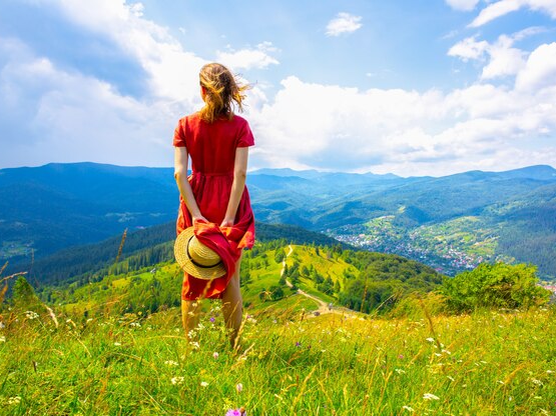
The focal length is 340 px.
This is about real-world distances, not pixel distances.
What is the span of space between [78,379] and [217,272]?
1577 mm

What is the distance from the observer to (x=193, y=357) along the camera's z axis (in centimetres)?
306

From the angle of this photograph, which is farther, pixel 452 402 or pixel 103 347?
pixel 103 347

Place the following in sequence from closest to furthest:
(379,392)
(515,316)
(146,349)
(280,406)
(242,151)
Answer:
(280,406), (379,392), (146,349), (242,151), (515,316)

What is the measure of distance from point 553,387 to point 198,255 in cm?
397

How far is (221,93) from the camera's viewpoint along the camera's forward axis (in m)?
4.11

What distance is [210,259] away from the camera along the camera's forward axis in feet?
12.2

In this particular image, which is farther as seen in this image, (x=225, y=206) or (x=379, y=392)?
(x=225, y=206)

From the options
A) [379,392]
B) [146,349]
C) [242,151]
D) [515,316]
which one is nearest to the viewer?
[379,392]

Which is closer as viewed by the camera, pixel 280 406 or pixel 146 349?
pixel 280 406

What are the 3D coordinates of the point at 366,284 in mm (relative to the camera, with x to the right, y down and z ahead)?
(1052, 912, 4019)

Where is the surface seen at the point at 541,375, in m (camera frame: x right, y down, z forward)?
(2.54, 1.62, 3.22)

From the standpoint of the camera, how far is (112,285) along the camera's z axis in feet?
14.5

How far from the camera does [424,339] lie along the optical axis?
14.9 feet

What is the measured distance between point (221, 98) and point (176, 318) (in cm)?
377

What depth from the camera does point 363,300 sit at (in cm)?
379

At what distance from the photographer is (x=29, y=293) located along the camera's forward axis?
5733 millimetres

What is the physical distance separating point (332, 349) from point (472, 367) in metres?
1.57

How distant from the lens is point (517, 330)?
5.79m

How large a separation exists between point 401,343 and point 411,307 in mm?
2310

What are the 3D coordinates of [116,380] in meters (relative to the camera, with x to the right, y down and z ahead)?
(-1.27, 1.35, 2.68)

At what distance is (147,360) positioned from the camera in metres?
2.99

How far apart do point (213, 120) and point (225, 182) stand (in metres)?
0.79
